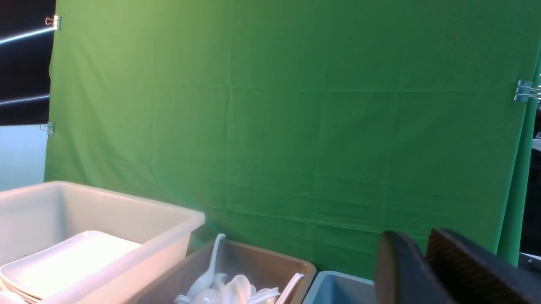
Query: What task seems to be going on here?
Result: Sorting utensils or dishes into bins
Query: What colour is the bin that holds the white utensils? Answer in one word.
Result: Brown
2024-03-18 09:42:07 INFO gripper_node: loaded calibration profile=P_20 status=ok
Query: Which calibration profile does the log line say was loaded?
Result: P_20
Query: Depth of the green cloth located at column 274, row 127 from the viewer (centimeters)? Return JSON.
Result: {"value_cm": 71.9}
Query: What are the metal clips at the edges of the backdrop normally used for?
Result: They are normally used to hold sheets of paper or fabric together.
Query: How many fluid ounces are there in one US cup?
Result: 8 fluid ounces
